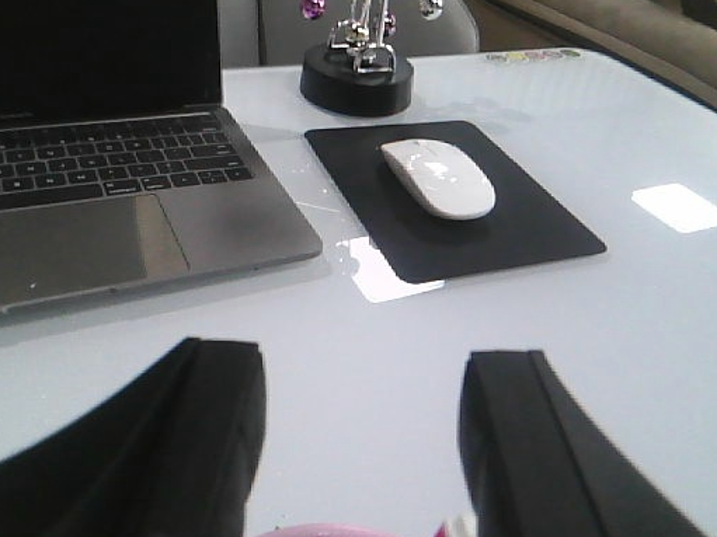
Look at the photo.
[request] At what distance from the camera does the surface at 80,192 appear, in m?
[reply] 0.444 metres
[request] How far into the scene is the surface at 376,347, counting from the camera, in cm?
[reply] 38.1 centimetres
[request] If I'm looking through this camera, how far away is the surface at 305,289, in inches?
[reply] 16.3 inches
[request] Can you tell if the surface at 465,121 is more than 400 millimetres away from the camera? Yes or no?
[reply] yes
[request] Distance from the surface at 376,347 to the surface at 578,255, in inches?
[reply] 7.1 inches
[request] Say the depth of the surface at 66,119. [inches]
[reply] 20.4 inches
